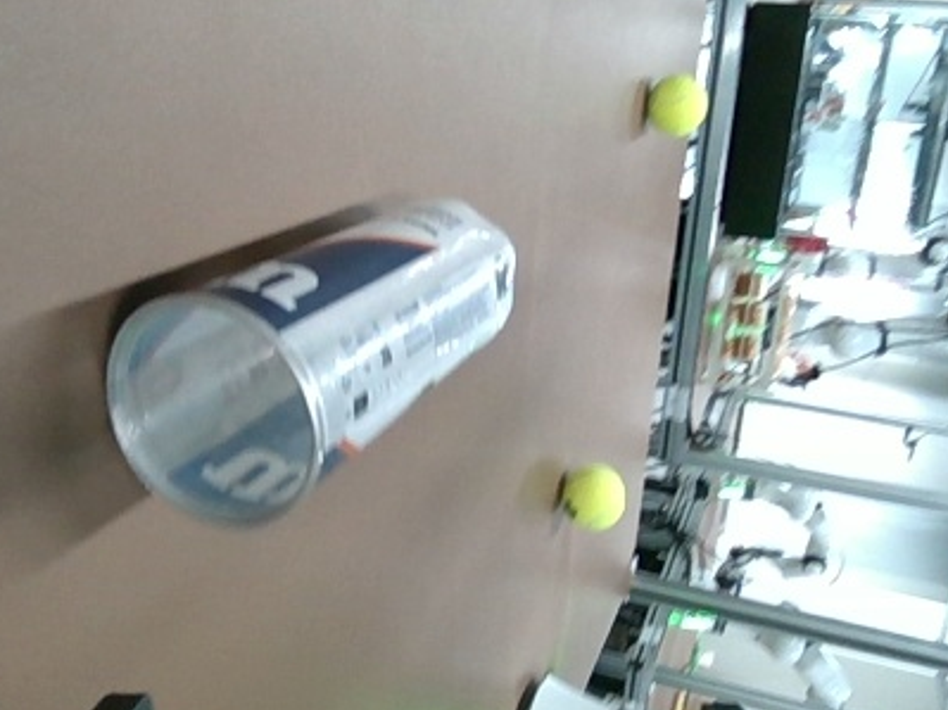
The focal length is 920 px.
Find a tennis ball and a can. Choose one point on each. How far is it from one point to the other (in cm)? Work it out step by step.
Tennis ball: pixel (590, 490), depth ≈ 95.1 cm
Can: pixel (257, 378), depth ≈ 26.8 cm
Difference across the image ≈ 19.8 cm
Depth difference = 95.1 - 26.8 = 68.3 cm
Straight-line distance = √(difference across the image² + depth difference²) = √(19.8² + 68.3²) = 71.1 cm
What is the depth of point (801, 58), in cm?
180.2
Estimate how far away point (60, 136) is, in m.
0.253
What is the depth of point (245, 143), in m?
0.336
